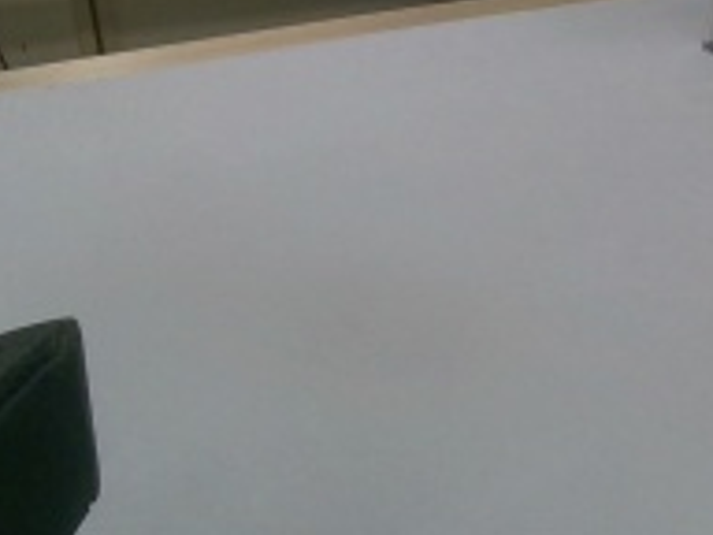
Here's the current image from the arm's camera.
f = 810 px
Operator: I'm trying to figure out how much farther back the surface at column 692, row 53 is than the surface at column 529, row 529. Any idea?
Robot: 27.3 centimeters.
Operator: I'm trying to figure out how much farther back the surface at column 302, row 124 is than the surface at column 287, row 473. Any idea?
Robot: 17.4 centimeters.
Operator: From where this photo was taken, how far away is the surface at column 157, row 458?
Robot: 20.4 centimeters.
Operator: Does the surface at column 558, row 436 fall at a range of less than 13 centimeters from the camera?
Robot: No.
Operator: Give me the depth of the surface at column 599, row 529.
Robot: 18.3 centimeters.
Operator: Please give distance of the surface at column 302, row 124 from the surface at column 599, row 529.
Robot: 24.2 centimeters.
